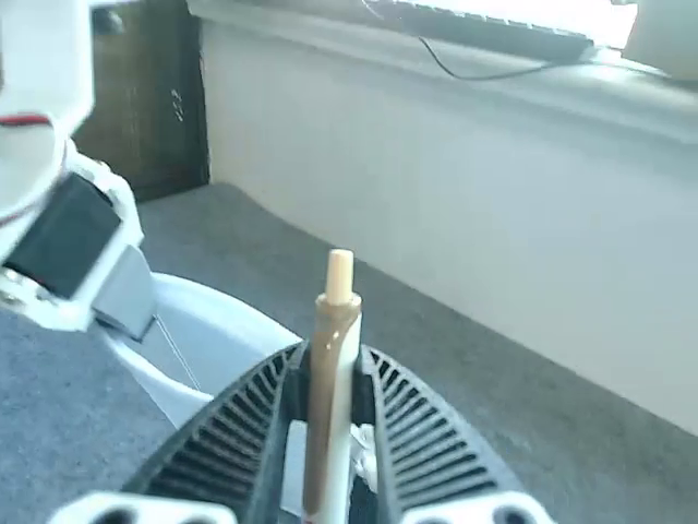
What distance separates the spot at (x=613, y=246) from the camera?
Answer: 44.8 centimeters
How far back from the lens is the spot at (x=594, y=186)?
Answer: 43.9 centimeters
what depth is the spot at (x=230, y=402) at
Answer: 10.4 centimeters
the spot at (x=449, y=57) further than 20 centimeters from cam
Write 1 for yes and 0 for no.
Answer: 1
